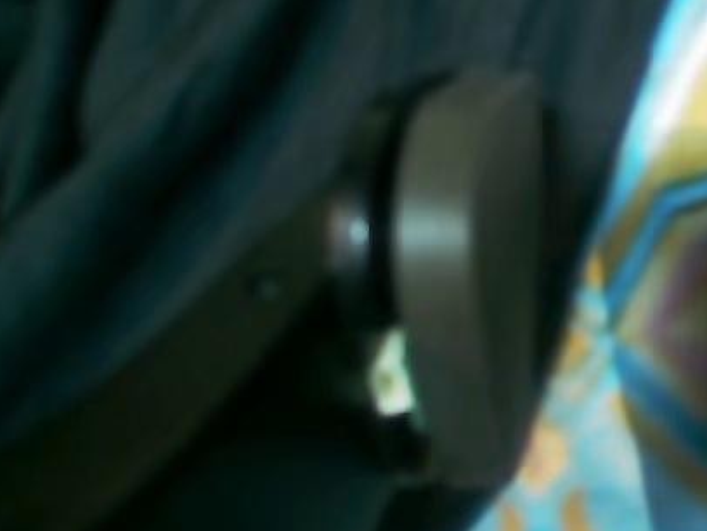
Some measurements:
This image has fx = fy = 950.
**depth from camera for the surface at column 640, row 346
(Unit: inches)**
Around 5in

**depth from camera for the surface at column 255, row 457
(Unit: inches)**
Around 3in

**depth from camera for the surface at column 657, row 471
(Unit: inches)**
Around 5in

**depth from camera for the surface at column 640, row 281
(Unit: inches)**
Around 5in

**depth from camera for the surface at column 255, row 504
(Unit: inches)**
Around 3in

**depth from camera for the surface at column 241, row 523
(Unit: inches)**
Around 3in

